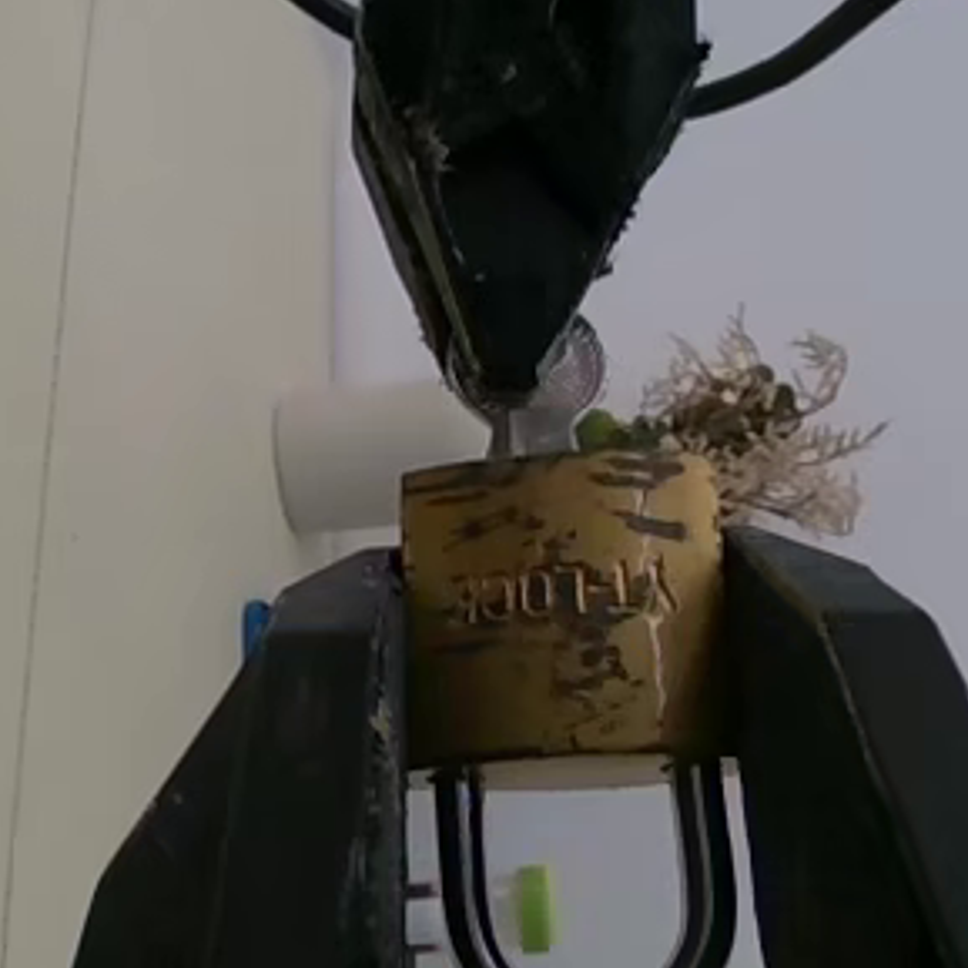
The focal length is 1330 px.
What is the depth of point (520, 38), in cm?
9.8
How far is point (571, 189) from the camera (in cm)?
10.1
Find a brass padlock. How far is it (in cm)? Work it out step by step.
Pixel: (564, 587)
Opposite edges: (410, 617), (718, 617)
Span in pixels = 718 - 410 = 308 px
True span: about 2.2 cm
Distance = focal length * true span / span in pixels = 1330 * 2.2 / 308 = 9.5 cm
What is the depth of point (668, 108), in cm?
10.0
